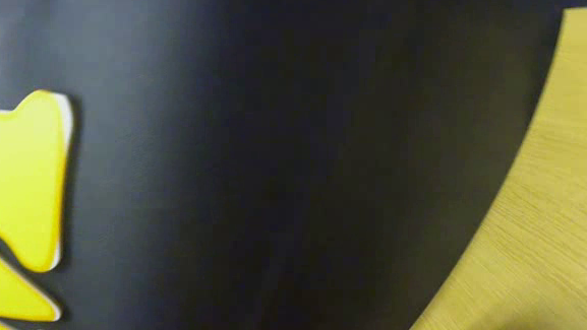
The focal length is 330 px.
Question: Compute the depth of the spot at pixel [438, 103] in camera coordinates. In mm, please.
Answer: 221 mm

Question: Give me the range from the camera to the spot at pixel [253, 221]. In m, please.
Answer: 0.215 m

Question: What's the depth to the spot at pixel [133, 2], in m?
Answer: 0.161 m

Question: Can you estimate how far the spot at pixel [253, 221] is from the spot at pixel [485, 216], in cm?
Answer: 22.6 cm

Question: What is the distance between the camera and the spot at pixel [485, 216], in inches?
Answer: 11.0 in

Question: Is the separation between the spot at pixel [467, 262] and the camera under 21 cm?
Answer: no

